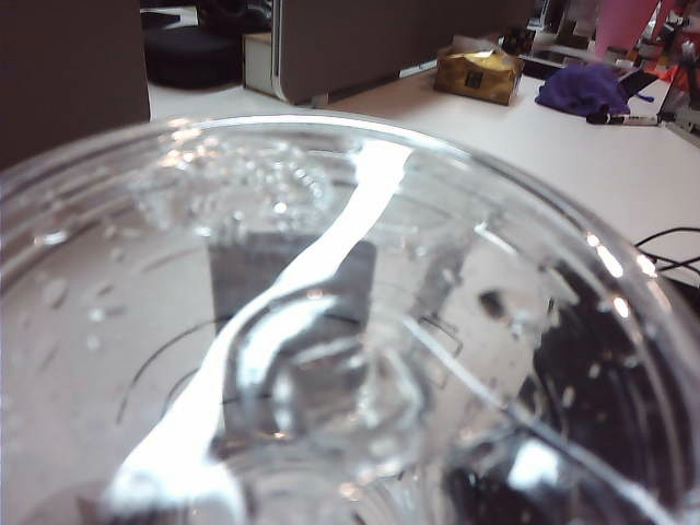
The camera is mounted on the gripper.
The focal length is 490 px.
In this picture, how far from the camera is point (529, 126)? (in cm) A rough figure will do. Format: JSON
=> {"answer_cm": 77}
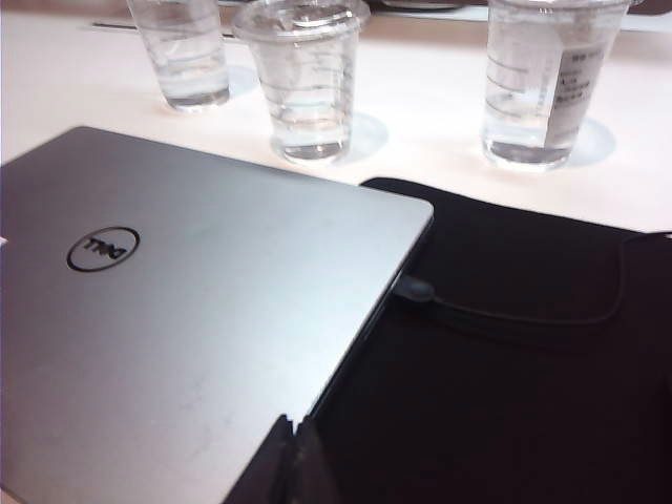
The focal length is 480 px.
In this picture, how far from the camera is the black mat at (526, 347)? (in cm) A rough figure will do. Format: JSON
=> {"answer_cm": 22}
